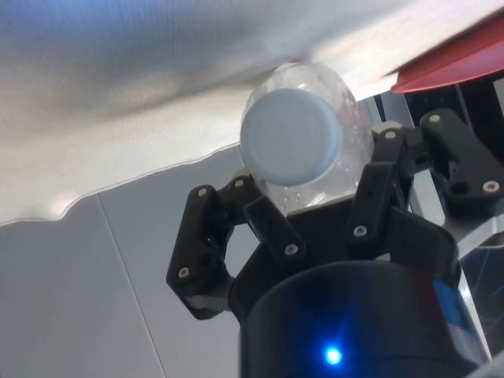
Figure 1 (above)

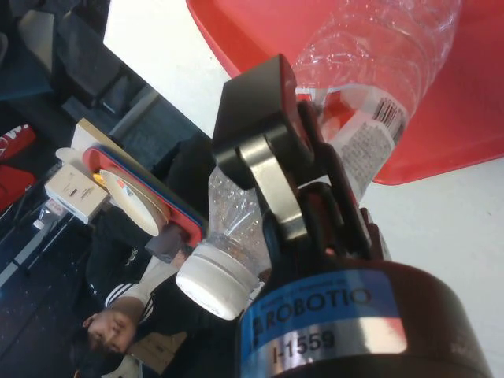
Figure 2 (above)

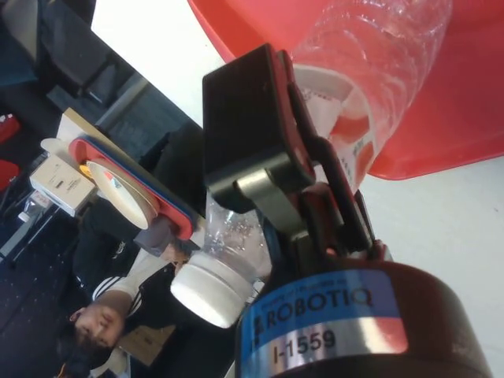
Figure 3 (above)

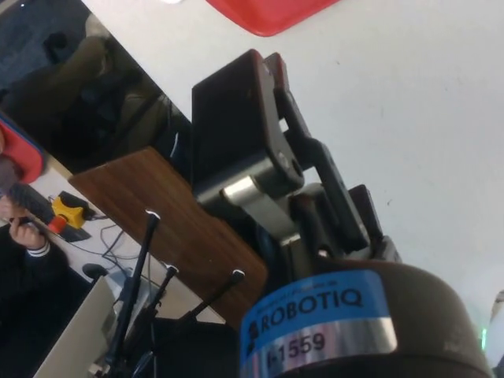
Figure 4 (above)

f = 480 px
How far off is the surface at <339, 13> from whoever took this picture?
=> roughly 20.5 inches
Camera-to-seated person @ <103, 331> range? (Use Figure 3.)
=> roughly 67.9 inches
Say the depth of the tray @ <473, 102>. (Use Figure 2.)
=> roughly 13.2 inches
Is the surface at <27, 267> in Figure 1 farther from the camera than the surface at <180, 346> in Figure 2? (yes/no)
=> no
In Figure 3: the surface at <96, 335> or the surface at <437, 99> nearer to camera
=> the surface at <437, 99>
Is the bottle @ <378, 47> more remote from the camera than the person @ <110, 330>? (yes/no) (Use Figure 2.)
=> no
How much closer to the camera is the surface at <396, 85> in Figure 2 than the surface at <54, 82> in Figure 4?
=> 54.5 inches
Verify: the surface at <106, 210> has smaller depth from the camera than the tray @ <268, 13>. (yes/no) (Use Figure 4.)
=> no
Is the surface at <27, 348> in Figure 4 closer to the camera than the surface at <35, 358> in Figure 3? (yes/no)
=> yes
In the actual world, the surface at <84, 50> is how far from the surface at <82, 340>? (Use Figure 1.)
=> roughly 52.0 inches
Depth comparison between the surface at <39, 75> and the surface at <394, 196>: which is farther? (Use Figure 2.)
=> the surface at <39, 75>
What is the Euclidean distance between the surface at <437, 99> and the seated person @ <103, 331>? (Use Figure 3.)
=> roughly 64.0 inches
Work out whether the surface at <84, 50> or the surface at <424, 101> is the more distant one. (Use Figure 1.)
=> the surface at <424, 101>
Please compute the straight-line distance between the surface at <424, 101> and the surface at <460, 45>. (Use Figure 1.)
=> roughly 82.7 inches
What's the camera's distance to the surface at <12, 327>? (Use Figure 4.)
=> roughly 112.6 inches
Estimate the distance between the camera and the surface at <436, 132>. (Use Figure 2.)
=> roughly 14.9 inches
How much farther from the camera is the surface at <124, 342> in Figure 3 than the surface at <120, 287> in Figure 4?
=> 56.4 inches
